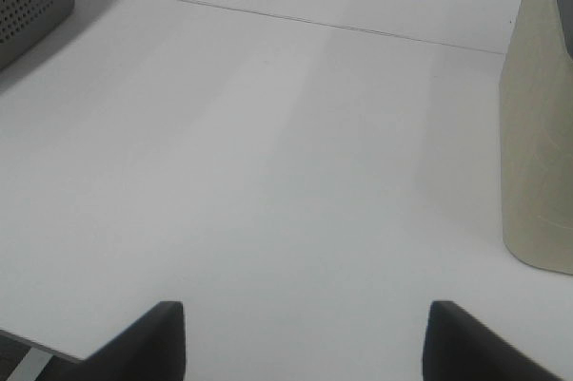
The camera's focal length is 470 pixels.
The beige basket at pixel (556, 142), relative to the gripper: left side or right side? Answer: right
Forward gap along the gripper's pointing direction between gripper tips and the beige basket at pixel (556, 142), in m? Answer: 0.23
